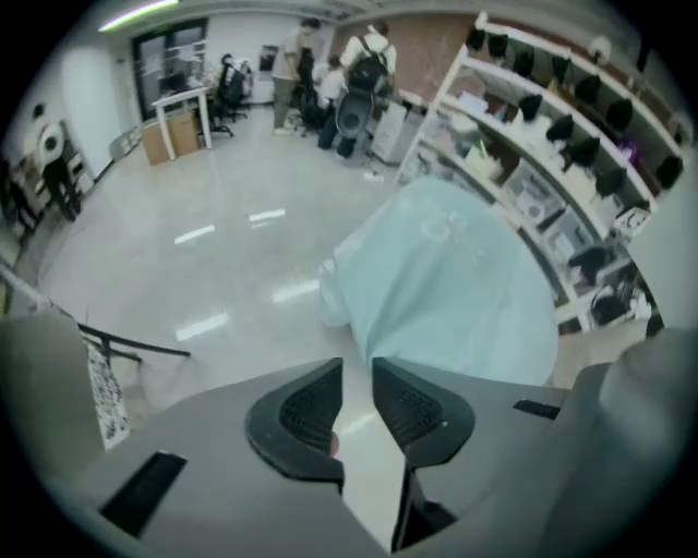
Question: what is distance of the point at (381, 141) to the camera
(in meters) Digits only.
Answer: 1.744

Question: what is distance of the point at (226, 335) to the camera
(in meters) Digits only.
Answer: 0.617

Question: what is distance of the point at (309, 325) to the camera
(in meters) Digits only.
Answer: 0.742

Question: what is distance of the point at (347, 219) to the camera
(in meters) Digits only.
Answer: 1.161

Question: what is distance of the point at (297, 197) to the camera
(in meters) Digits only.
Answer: 1.151

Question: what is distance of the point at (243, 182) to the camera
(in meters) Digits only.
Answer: 1.107

